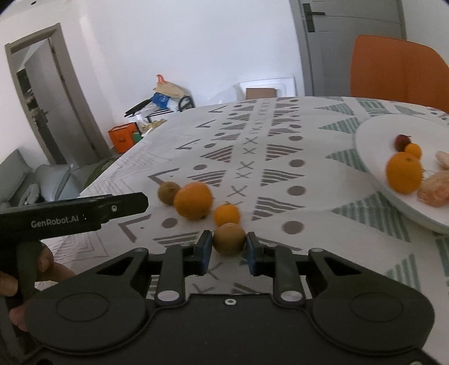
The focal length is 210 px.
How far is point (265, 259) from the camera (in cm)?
9.5
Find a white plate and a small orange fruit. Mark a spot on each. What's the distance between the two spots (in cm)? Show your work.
White plate: pixel (376, 134), depth ≈ 20.6 cm
Small orange fruit: pixel (226, 213), depth ≈ 18.3 cm
Offset in the image plane ≈ 20.0 cm
Depth offset = 20.6 - 18.3 = 2.3 cm
Distance = sqrt(offset in the image plane^2 + depth offset^2) = sqrt(20.0^2 + 2.3^2) = 20.1 cm
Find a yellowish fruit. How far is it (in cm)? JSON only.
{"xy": [229, 237], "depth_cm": 13.3}
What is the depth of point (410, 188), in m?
0.14
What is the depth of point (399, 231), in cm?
13.5
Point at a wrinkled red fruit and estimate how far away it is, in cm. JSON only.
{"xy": [403, 141], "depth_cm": 19.2}
